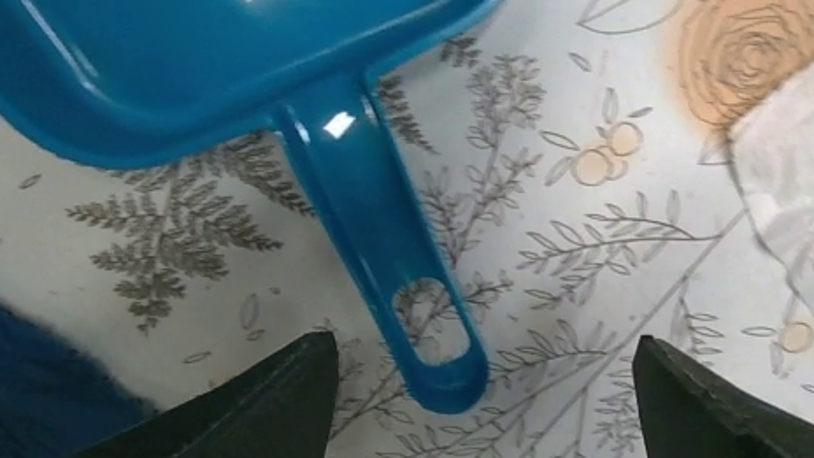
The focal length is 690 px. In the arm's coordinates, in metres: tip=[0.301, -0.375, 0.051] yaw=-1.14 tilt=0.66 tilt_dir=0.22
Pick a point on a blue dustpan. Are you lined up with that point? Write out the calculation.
Blue dustpan: pixel (157, 0)
Going straight down, the gripper lands at: (470, 317)
Offset right in the image ≈ -0.068 m
Offset up in the image ≈ 0.075 m
Image right, in the arm's axes = (cos(yaw), sin(yaw)) = (cos(-1.14), sin(-1.14)) = (0.418, -0.909)
Image up, in the arm's axes = (-sin(yaw), cos(yaw)) = (0.909, 0.418)
Move = offset right × image right + offset up × image up = -0.068 × (0.418, -0.909) + 0.075 × (0.909, 0.418) = (0.040, 0.093) m
Target = tip + move = (0.301, -0.375) + (0.040, 0.093) = (0.341, -0.282) m
Distance to move = √(0.040² + 0.093²) = 0.101 m
Lined up (within 0.02 m)? 0.101 ≥ 0.02, so no
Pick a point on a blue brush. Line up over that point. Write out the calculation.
Blue brush: pixel (27, 402)
Going straight down, the gripper lands at: (470, 317)
Offset right in the image ≈ -0.106 m
Offset up in the image ≈ -0.015 m
Image right, in the arm's axes = (cos(yaw), sin(yaw)) = (cos(-1.14), sin(-1.14)) = (0.418, -0.909)
Image up, in the arm's axes = (-sin(yaw), cos(yaw)) = (0.909, 0.418)
Move = offset right × image right + offset up × image up = -0.106 × (0.418, -0.909) + (-0.015) × (0.909, 0.418) = (-0.058, 0.090) m
Target = tip + move = (0.301, -0.375) + (-0.058, 0.090) = (0.243, -0.285) m
Distance to move = √((-0.058)² + 0.090²) = 0.107 m
Lined up before moving (within 0.02 m)? 0.107 ≥ 0.02, so no
